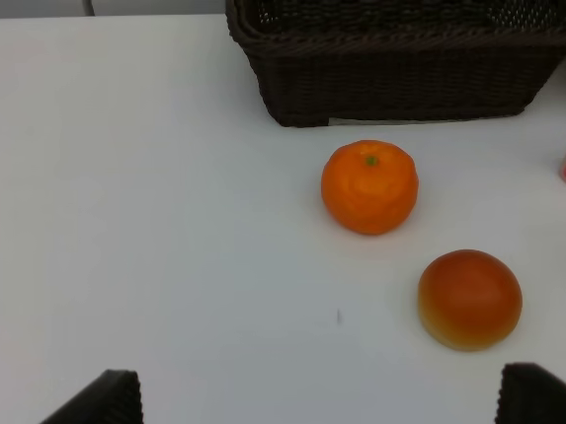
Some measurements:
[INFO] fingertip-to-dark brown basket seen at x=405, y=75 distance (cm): 37.6
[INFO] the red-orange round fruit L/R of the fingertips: right
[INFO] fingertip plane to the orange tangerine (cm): 29.1
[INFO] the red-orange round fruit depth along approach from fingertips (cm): 21.0
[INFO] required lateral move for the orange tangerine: right
